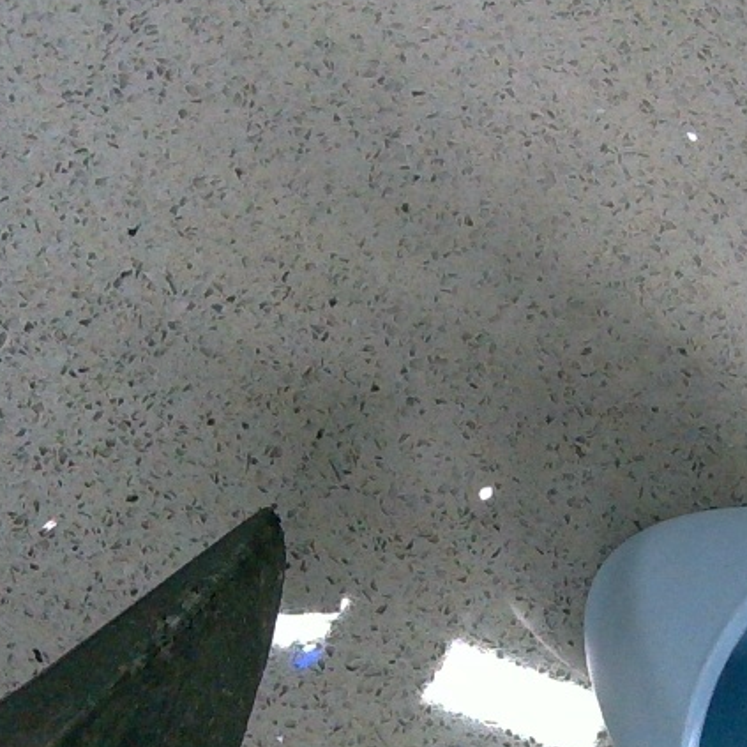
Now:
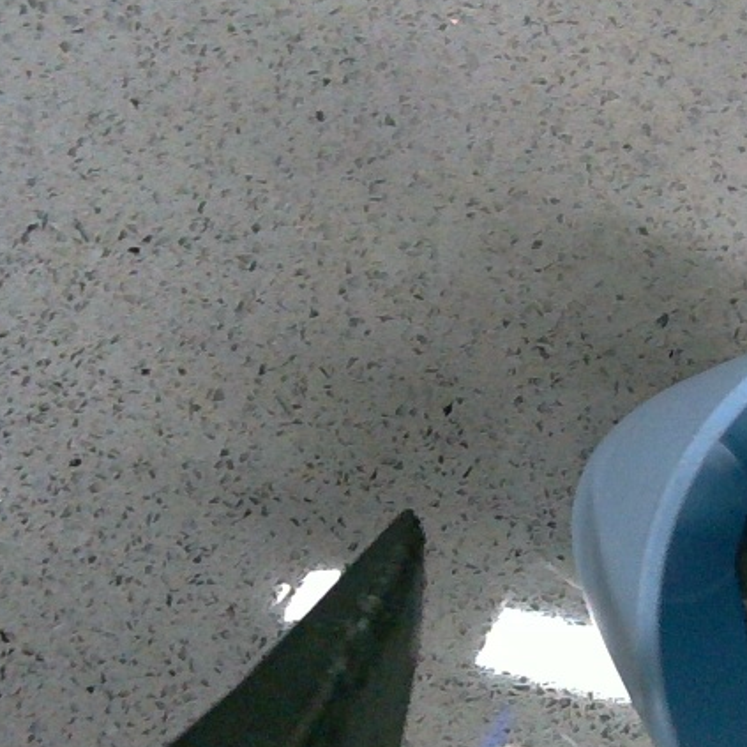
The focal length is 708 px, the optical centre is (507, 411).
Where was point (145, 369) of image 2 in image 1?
[214, 420]
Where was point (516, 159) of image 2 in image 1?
[578, 272]
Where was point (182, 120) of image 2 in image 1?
[282, 195]
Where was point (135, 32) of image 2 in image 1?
[251, 110]
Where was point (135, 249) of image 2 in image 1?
[221, 307]
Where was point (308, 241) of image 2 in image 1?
[380, 320]
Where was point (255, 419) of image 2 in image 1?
[309, 479]
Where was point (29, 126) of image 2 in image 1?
[142, 182]
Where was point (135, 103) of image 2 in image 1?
[241, 173]
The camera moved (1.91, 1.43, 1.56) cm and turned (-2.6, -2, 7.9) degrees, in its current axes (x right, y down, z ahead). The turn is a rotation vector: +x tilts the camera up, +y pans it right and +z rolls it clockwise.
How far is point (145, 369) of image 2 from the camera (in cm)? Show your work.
In image 1: (214, 420)
Lens distortion: small
Corrected for the turn = (214, 420) rotated by (2.6, 2, -7.9) degrees = (244, 426)
Shift in x = 244 - 145 = 99 px
Pixels from centre = 244 - 507 = -263 px
Depth = (focal length * move right - pixels from centre * move ahead) / shift = (708 * 1.91 - (-263) * 1.56) / 99 = (1352.28 - (-410.28)) / 99 = 1762.56 / 99 = 17.8 cm
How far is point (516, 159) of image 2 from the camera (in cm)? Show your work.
In image 1: (578, 272)
Lens distortion: small
Corrected for the turn = (578, 272) rotated by (2.6, 2, -7.9) degrees = (582, 228)
Shift in y = 228 - 159 = 69 px
Pixels from centre = 228 - 411 = -183 px
Depth = (focal length * move down - pixels from centre * move ahead) / shift = (708 * 1.43 - (-183) * 1.56) / 69 = (1012.44 - (-285.48)) / 69 = 1297.92 / 69 = 18.8 cm
